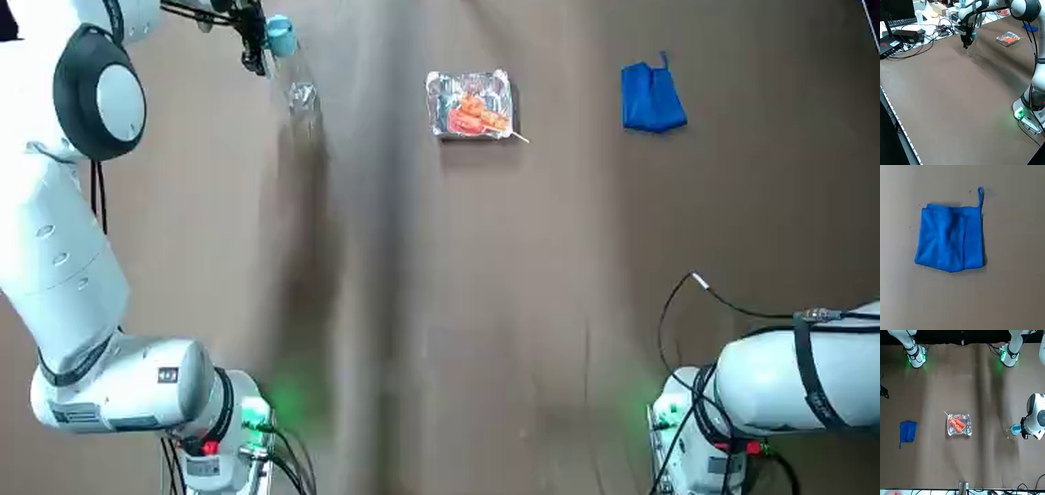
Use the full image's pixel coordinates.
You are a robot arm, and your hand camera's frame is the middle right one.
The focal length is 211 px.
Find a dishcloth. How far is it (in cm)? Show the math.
Position in the image: (950, 238)
Edges: (919, 230), (982, 229)
Span in pixels = sqrt((982 - 919)**2 + (230 - 229)**2) = 63 px
Physical span ~ 15.1 cm
Depth = focal length * physical span / span in pixels = 211 * 15.1 / 63 = 50.6 cm
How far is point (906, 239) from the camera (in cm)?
51.3
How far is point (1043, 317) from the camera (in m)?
0.55
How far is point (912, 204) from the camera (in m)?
0.50
